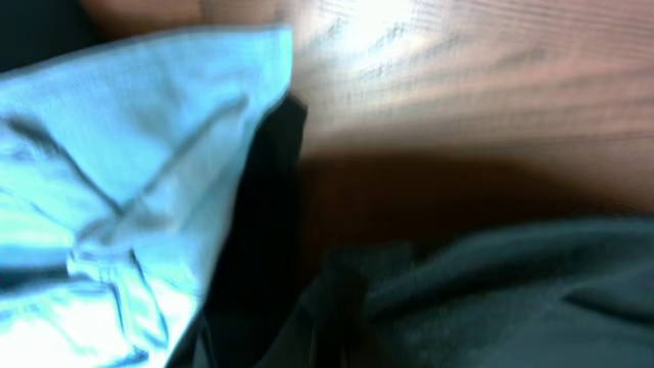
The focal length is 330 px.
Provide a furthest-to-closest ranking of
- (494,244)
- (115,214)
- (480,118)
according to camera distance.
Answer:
(494,244), (480,118), (115,214)

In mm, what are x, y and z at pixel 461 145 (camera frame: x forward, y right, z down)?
(205, 83, -24)

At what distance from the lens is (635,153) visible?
0.737 feet

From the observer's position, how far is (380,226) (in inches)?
8.80

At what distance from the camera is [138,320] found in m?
0.21

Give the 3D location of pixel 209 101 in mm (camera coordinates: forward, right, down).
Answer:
(162, -58, -41)

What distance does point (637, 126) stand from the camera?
0.21 m

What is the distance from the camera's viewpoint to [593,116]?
0.21 metres

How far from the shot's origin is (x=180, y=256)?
192mm

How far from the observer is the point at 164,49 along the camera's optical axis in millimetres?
151

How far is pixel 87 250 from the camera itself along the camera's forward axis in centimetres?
17.2

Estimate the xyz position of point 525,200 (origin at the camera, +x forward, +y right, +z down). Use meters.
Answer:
(0.230, 0.138, 0.011)

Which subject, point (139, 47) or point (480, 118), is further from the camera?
point (480, 118)

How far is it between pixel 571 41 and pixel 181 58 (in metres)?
0.21

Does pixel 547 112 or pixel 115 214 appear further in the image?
pixel 547 112

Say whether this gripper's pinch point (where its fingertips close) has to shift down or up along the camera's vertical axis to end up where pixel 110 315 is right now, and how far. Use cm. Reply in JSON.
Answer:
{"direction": "down", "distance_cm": 4.5}

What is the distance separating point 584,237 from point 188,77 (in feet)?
0.89

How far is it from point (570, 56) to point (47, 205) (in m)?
0.29

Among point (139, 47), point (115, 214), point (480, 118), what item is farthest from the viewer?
point (480, 118)

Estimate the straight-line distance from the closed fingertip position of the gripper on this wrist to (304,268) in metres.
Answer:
0.14

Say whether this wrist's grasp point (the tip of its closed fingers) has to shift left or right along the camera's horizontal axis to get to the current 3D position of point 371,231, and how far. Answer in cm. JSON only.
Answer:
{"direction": "right", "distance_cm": 3.0}

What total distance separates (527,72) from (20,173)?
0.27 m

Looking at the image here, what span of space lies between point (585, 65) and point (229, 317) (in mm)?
269

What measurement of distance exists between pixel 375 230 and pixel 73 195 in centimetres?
17.3

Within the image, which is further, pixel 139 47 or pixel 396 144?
pixel 396 144

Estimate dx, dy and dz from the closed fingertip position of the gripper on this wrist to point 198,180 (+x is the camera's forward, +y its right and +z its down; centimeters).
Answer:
(7.4, -6.5, -3.6)

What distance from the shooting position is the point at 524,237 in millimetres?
226
